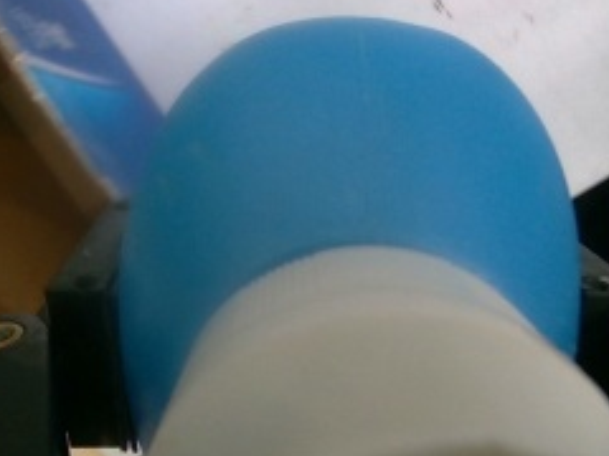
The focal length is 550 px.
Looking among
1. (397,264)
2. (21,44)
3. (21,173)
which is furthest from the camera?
(21,173)

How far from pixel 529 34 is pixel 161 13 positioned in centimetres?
24.5

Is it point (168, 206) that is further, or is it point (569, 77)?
point (569, 77)

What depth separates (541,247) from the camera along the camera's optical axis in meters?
0.090

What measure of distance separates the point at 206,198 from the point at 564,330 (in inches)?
2.39

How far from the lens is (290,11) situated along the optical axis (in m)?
0.363

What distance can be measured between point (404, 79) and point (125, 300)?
0.058 meters

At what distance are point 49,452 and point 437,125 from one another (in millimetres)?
69

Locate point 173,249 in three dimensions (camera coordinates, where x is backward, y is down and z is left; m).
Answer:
(-0.085, 0.003, 0.020)

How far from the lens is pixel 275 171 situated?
82mm

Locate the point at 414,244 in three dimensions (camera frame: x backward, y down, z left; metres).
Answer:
(-0.078, 0.002, -0.015)

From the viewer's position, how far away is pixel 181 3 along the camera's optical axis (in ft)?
1.183

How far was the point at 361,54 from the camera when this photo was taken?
0.090 metres

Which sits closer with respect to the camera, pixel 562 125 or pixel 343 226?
pixel 343 226

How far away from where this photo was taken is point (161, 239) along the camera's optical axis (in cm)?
8.6

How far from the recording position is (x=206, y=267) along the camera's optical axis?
8.1 cm

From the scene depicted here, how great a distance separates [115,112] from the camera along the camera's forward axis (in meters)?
0.290

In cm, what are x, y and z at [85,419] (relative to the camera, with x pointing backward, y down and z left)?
(-9.4, 3.3, 3.8)

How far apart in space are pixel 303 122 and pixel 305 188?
0.011m

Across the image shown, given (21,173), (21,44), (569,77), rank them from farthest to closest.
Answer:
1. (569,77)
2. (21,173)
3. (21,44)

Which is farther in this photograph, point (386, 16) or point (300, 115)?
point (386, 16)

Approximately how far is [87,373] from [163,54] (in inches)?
12.52

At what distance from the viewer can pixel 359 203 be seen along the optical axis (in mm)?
79
